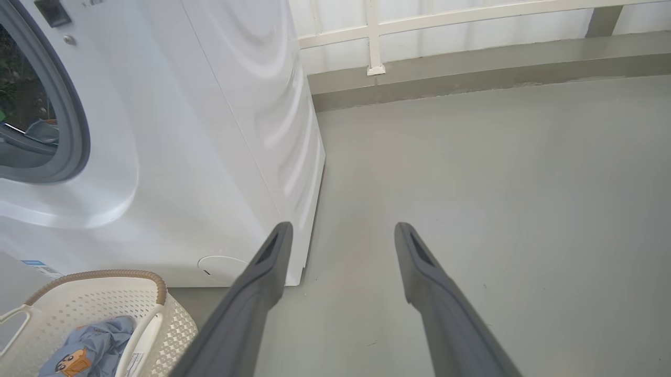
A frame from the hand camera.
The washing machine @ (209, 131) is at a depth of 243 millimeters.
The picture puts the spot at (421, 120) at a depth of 818 millimeters.
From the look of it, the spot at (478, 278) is 419 millimeters from the camera.
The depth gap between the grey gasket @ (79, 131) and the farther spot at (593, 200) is 210 millimeters.
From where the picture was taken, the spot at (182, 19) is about 209 millimeters away.
